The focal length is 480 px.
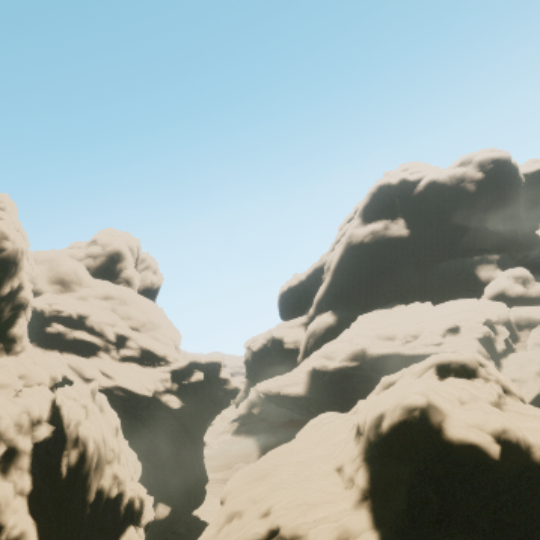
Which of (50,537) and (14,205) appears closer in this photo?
(50,537)

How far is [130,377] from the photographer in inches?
2195

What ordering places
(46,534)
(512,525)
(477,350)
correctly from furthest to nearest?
1. (477,350)
2. (46,534)
3. (512,525)

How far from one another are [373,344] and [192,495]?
103ft

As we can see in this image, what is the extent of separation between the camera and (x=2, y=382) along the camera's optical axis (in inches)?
1316

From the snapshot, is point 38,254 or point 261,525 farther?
point 38,254

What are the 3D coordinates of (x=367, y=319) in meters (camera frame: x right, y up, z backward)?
(15.70, -8.25, -80.12)

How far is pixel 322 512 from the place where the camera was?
2676 centimetres

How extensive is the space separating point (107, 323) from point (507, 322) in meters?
55.6

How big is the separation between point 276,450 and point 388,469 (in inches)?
642

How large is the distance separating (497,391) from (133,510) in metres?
29.1

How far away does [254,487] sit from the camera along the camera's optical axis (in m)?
34.7

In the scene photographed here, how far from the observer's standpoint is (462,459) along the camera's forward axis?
80.7 feet

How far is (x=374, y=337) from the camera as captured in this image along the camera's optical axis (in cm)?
7080

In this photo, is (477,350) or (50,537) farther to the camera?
(477,350)

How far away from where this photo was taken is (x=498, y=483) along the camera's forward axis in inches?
1005

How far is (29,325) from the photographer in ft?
197

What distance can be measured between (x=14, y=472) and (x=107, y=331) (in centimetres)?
3271

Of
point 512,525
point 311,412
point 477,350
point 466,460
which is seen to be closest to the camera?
point 466,460

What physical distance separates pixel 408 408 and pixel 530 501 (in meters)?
8.53

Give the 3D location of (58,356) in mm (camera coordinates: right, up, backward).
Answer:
(-25341, -10420, -55593)

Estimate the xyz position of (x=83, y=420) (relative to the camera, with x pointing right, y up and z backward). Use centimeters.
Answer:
(-1380, -1112, -3435)

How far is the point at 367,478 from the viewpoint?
27.0 meters
